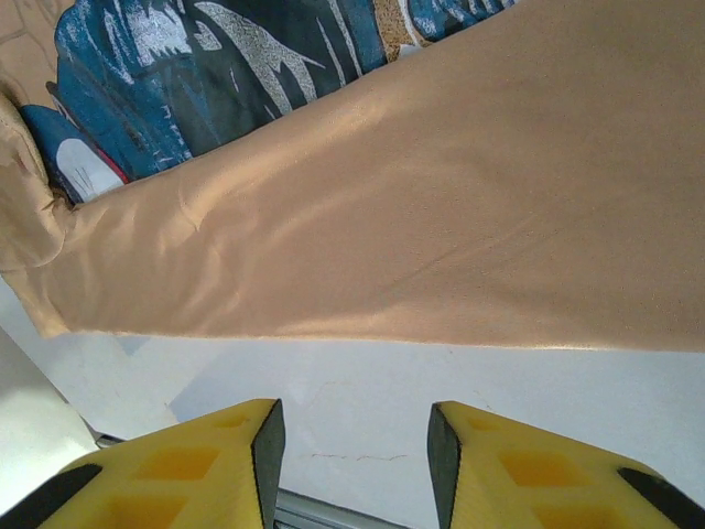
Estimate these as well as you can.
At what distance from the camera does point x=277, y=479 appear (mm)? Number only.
90
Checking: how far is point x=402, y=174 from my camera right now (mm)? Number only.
155
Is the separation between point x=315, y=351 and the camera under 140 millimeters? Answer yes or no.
No
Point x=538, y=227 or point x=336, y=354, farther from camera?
point x=336, y=354
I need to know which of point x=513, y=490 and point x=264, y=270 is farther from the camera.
point x=264, y=270
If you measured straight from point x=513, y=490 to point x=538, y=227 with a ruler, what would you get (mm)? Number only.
103
